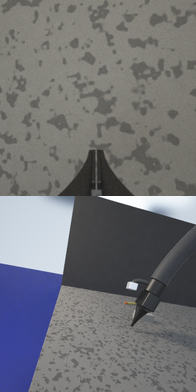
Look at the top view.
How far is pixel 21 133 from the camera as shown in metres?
0.136

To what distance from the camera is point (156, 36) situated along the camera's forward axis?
4.90 inches

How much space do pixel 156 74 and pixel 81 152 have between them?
0.262ft

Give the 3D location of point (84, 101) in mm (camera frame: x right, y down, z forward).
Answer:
(-11, 2, 130)

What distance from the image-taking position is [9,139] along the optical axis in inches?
5.40

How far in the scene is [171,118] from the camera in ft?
0.392

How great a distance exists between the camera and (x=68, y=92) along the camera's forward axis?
132 mm

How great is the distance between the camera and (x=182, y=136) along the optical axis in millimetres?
118

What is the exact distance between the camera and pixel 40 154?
0.132 meters

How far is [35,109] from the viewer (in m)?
0.135

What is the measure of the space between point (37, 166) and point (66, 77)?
75 mm

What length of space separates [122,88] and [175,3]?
72 millimetres

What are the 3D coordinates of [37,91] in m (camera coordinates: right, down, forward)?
(-0.050, -0.005, 0.136)

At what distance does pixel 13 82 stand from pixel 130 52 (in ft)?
0.325

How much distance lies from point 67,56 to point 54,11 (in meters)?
0.041

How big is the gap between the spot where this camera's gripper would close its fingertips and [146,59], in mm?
76

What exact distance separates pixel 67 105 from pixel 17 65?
0.185 feet

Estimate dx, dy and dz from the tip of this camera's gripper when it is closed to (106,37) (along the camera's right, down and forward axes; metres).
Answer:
(0.008, -0.083, 0.016)

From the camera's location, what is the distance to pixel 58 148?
13.0 cm

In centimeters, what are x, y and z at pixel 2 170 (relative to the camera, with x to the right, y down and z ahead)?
(-8.0, 6.1, 13.6)
